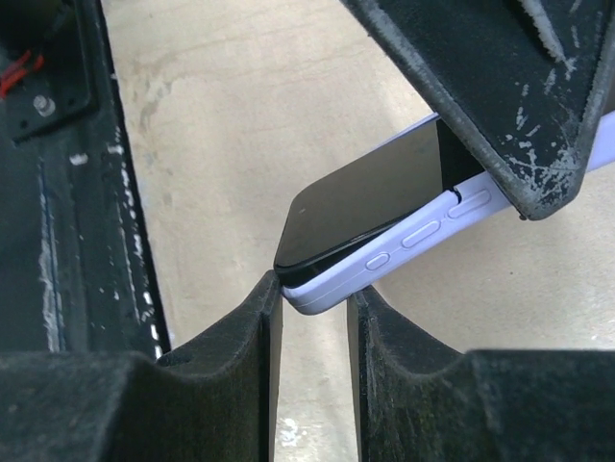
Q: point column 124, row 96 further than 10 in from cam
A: yes
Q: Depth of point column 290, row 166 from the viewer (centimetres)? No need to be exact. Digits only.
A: 25
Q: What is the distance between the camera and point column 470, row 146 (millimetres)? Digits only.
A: 89
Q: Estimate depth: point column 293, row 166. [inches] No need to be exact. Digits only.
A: 10
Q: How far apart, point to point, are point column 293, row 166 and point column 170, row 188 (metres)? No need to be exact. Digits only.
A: 0.08
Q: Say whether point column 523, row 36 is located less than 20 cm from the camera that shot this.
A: yes
